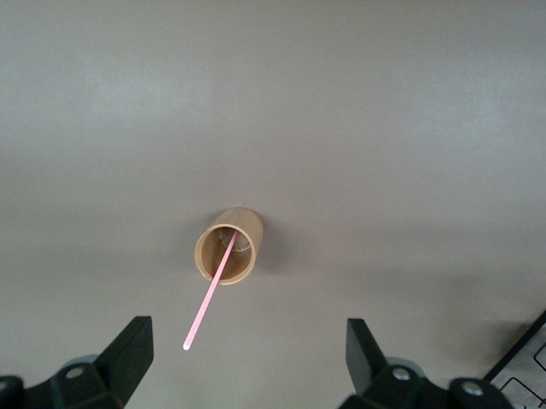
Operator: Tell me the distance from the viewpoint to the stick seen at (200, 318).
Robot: approximately 37.1 centimeters
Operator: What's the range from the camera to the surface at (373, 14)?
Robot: approximately 47.6 centimeters
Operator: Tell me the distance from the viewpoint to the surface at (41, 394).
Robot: approximately 10.2 centimeters
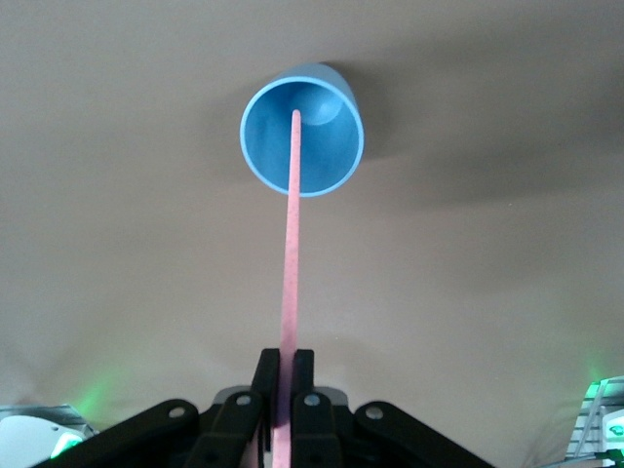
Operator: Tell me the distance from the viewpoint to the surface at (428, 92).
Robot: approximately 31.1 centimeters
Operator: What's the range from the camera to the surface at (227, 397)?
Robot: approximately 12.2 centimeters
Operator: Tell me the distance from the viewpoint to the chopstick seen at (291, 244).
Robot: approximately 20.7 centimeters
